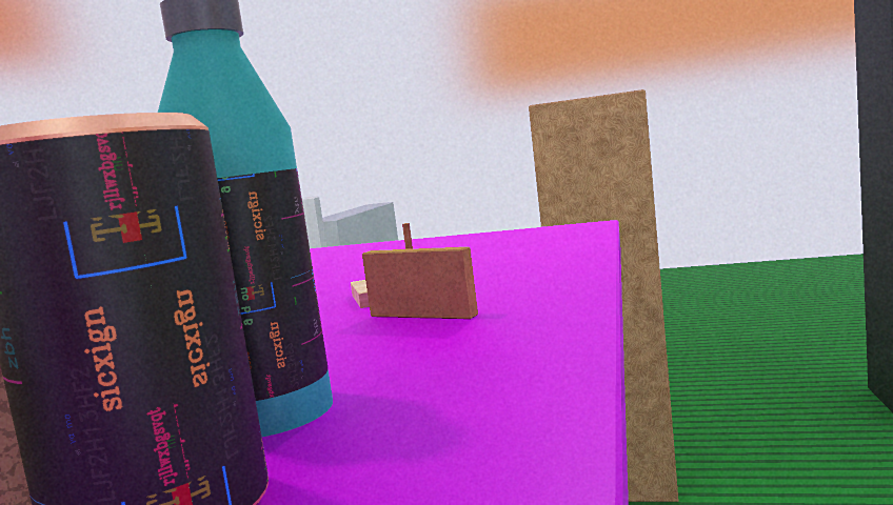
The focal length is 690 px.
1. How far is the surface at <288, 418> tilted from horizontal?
Approximately 90°
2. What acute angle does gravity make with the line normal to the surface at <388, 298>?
Approximately 90°
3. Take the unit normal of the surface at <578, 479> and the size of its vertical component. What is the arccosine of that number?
Approximately 0°
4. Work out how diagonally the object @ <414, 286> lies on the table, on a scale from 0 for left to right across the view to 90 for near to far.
Approximately 31°
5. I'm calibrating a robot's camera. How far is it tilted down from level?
Approximately 8°
